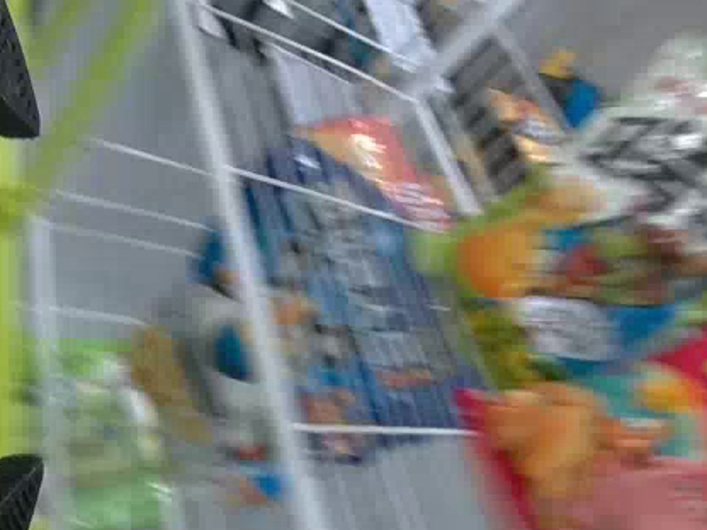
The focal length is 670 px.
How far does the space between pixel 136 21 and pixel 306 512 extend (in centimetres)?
21.4

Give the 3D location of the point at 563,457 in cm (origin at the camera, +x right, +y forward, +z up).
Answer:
(10.8, 35.1, -10.0)

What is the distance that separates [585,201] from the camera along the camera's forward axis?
1.351 feet

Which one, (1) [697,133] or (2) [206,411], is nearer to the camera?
(1) [697,133]

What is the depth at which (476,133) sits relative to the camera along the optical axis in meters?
1.267

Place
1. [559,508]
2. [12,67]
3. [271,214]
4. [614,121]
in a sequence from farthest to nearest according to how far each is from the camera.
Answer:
[271,214] > [614,121] > [559,508] > [12,67]

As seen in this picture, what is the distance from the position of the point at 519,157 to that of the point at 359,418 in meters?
0.864

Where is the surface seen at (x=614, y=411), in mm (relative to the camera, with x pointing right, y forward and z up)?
(133, 349, -76)

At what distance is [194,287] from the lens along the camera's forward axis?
0.576 meters

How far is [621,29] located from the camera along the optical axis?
76.45 inches

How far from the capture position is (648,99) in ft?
1.385

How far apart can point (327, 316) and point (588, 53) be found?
1763 millimetres

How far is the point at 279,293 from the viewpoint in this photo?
0.514m

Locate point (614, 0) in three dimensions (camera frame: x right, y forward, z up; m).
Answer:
(0.707, 1.906, 0.721)

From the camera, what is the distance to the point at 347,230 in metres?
0.514

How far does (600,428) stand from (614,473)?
23mm

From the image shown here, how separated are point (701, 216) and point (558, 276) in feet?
0.268

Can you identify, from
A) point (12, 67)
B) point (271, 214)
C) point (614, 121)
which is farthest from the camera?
point (271, 214)

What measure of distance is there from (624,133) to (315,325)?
0.785 feet

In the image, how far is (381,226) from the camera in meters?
0.510

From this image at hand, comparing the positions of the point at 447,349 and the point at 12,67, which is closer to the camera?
the point at 12,67

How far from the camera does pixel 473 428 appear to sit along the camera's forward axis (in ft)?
1.291

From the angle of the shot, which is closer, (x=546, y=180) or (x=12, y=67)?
(x=12, y=67)
